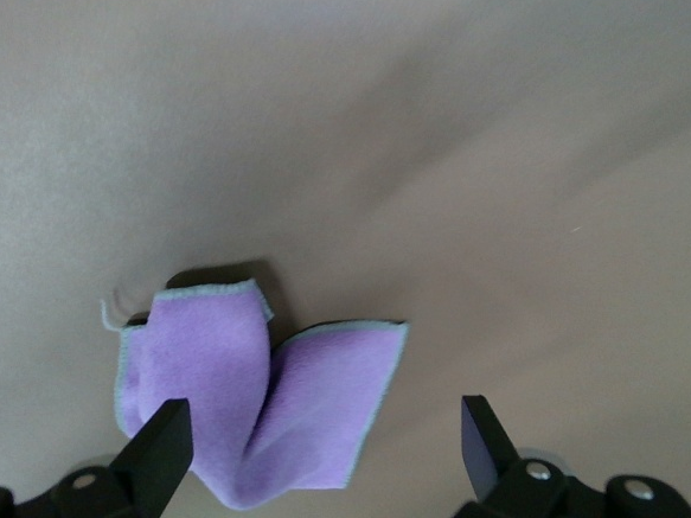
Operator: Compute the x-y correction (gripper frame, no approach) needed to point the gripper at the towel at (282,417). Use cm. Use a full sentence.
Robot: For the TCP to aim directly at the towel, the required in-plane correction is 3.6 centimetres left and 6.9 centimetres down.
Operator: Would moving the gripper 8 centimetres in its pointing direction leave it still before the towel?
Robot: Yes.
